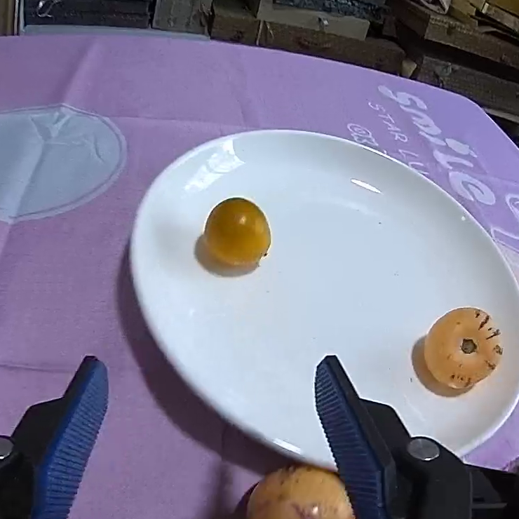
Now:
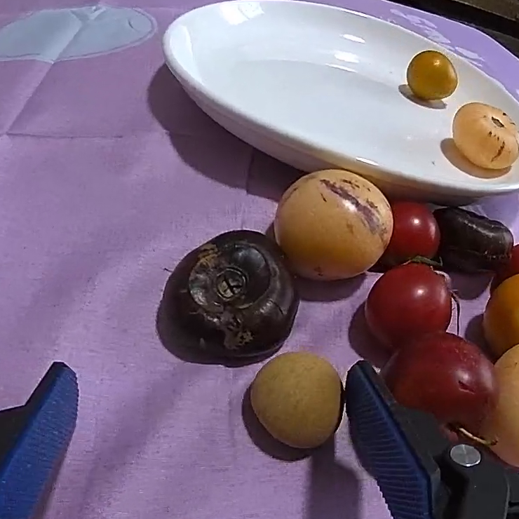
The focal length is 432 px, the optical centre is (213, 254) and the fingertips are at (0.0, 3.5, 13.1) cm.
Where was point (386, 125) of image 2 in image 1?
[365, 321]
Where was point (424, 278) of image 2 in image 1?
out of view
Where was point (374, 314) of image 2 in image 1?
out of view
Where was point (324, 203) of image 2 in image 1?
out of view
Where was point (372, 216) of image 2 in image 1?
out of view
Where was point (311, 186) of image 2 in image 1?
[281, 509]
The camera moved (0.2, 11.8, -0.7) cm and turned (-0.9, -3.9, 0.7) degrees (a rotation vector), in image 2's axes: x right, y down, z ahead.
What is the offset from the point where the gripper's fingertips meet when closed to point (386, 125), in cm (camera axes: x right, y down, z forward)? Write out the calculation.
Same point in image 1: (365, 321)
Lens distortion: too large to triangulate
Estimated depth ≈ 24.6 cm
Right of the camera ≈ 10.8 cm
Down from the camera ≈ -8.1 cm
From the fingertips = (right, down, depth) − fingertips = (10.8, -8.1, 24.6) − (0.0, 3.5, 13.1) = (10.8, -11.6, 11.5) cm
Between the fingers? no
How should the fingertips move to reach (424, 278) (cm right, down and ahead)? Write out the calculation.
Same point in image 1: out of view, so can't triangulate
Estimated depth ≈ 13.6 cm
Right of the camera ≈ 7.3 cm
Down from the camera ≈ 0.8 cm
From the fingertips = (right, down, depth) − fingertips = (7.3, 0.8, 13.6) − (0.0, 3.5, 13.1) = (7.3, -2.7, 0.5) cm
Between the fingers? no
